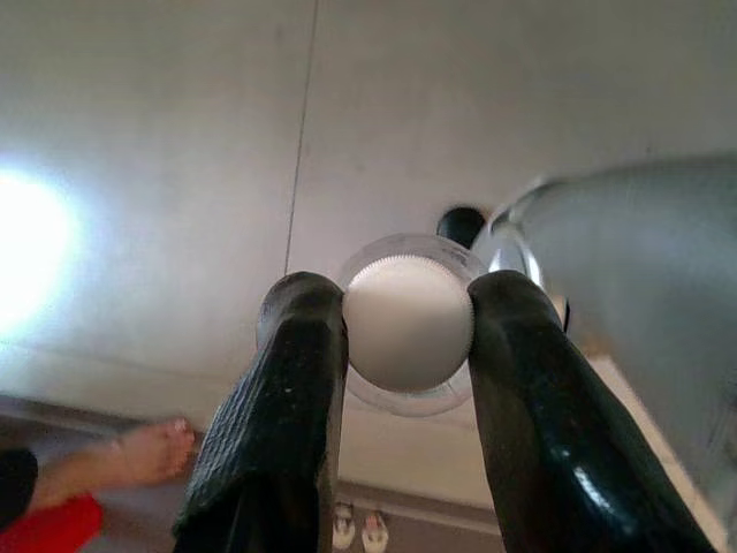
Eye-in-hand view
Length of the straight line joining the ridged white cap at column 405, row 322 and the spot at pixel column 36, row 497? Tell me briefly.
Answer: ~27.4 inches
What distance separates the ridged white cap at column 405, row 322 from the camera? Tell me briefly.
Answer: Maybe 3.6 inches.
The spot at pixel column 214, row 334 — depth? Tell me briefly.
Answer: About 27.3 inches from the camera.
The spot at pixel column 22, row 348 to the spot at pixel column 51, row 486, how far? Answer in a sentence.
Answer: My estimate is 10.1 inches.
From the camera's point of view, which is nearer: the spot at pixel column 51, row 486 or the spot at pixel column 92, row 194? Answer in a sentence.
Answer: I'd say the spot at pixel column 51, row 486.
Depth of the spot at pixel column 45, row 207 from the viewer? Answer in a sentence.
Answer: That's 27.9 inches.
